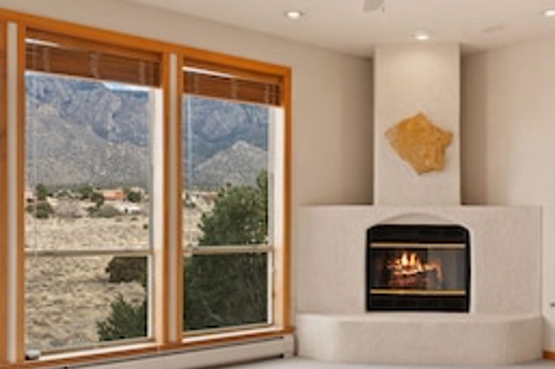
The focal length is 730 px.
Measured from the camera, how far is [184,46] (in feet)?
19.3

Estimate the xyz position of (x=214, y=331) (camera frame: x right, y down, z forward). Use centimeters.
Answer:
(-52, 124, 605)

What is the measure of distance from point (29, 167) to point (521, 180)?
13.4ft

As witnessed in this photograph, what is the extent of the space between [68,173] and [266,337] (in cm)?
214

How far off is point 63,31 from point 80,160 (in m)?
0.92

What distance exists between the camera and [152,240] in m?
5.73

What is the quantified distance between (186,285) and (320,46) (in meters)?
2.52

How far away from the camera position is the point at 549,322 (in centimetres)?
608

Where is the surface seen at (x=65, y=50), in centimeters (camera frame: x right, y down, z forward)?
(-149, -94, 532)

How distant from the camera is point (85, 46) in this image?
17.7 feet

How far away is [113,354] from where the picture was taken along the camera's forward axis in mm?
5296

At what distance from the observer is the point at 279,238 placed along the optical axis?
6.45 m

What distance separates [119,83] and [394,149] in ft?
8.16

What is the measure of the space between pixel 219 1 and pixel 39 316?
2615 millimetres

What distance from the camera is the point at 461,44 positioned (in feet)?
21.7

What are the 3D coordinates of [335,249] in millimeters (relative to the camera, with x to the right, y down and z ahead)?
(529, 588, 6468)

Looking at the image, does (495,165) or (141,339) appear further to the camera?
(495,165)

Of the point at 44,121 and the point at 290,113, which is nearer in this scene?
the point at 44,121

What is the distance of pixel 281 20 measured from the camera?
5962 mm

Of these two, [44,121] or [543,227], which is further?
[543,227]

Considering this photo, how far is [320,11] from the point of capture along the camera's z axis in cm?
568
